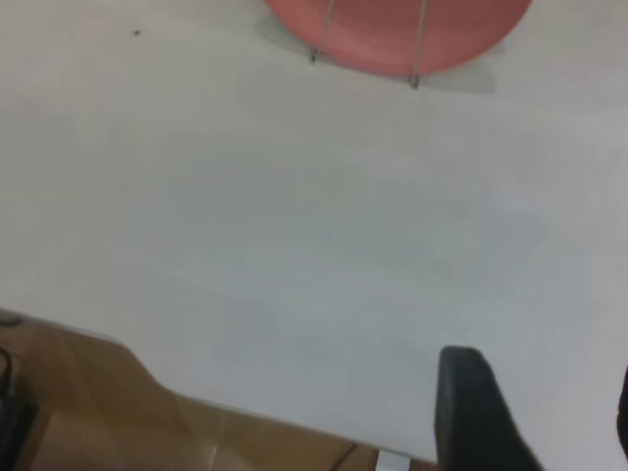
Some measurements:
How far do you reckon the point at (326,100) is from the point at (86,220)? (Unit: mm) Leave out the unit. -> 208
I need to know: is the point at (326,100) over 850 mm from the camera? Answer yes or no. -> no
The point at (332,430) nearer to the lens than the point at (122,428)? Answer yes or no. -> yes
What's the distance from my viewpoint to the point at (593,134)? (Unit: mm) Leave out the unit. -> 494
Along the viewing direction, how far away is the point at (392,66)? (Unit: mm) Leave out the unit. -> 506
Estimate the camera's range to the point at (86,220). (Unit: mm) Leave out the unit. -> 446
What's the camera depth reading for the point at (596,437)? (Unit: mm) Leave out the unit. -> 405
